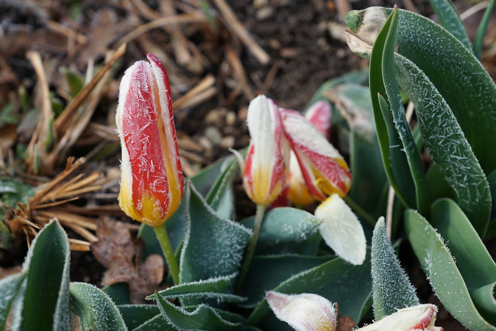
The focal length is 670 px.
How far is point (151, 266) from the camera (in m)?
0.282
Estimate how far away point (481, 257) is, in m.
0.235
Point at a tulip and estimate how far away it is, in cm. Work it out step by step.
Position in the image: (148, 145)
Edge pixels: (148, 54), (152, 226)
Apparent span = sqrt((152 - 148)^2 + (226 - 54)^2) = 172 px
Physical span: about 5.8 cm
Distance = focal length * physical span / apparent span = 670 * 5.8 / 172 = 22.6 cm
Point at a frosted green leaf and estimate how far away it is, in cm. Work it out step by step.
Position in the image: (388, 277)
Edge pixels: (377, 221), (395, 311)
Apparent span = sqrt((395 - 377)^2 + (311 - 221)^2) = 92 px
Physical span: about 3.2 cm
Distance = focal length * physical span / apparent span = 670 * 3.2 / 92 = 23.3 cm
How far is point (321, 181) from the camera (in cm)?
27.5
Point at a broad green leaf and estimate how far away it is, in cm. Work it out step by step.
Position in the image: (401, 115)
Edge pixels: (391, 14), (423, 212)
Apparent span = sqrt((423 - 391)^2 + (212 - 14)^2) = 201 px
Physical span: about 7.2 cm
Distance = focal length * physical span / apparent span = 670 * 7.2 / 201 = 24.0 cm
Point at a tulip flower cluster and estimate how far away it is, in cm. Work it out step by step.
Position in the image: (303, 149)
Edge pixels: (248, 111), (343, 195)
Apparent span = sqrt((343 - 248)^2 + (195 - 111)^2) = 127 px
Physical span: about 5.1 cm
Distance = focal length * physical span / apparent span = 670 * 5.1 / 127 = 26.9 cm
